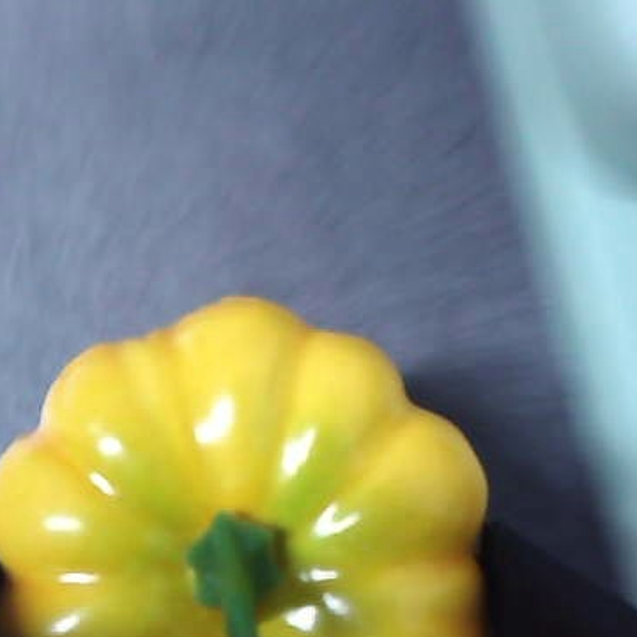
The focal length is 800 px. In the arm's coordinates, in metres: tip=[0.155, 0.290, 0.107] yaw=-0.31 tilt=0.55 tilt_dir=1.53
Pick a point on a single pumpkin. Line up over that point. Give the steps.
Single pumpkin: at (239, 561)
Spot straight below the gripper: (241, 555)
Error right in the picture ~ 0.003 m
Error up in the picture ~ 0.001 m
Picture right, in the arm's axes = (cos(yaw), sin(yaw)) = (cos(-0.31), sin(-0.31)) = (0.952, -0.305)
Picture up, in the arm's axes = (-sin(yaw), cos(yaw)) = (0.305, 0.952)
Move = error right * picture right + error up * picture up = 0.003 * (0.952, -0.305) + 0.001 * (0.305, 0.952) = (0.003, 0.000) m
New position = tip + move = (0.155, 0.290) + (0.003, 0.000) = (0.158, 0.290) m
Distance to move = sqrt(0.003**2 + 0.000**2) = 0.003 m
Already lined up (within 0.02 m)? 0.003 < 0.02, so yes
